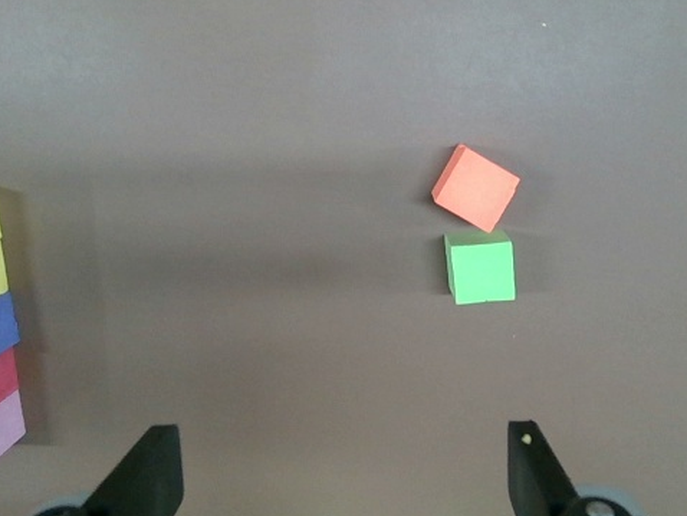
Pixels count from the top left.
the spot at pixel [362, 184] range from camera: 579 mm
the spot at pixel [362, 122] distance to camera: 561 mm
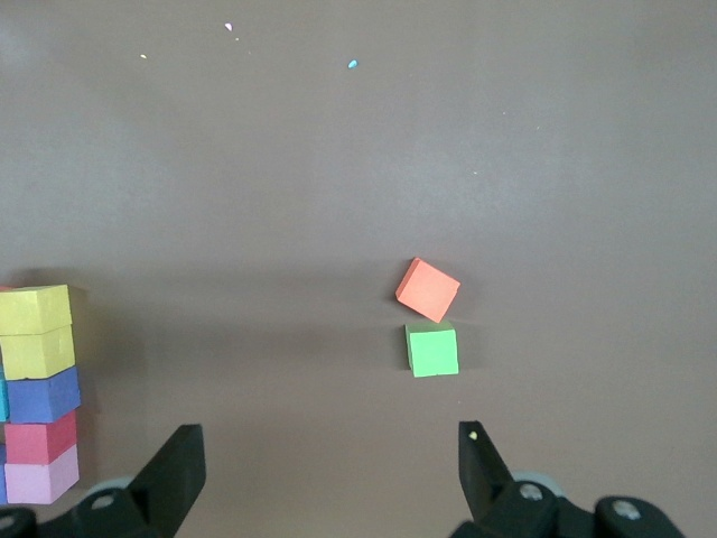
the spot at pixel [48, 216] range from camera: 622 mm
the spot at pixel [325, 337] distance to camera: 624 mm
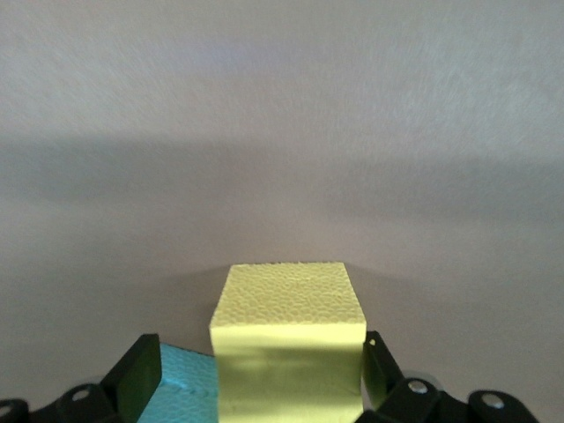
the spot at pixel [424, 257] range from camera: 180 mm
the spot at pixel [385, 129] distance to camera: 165 mm
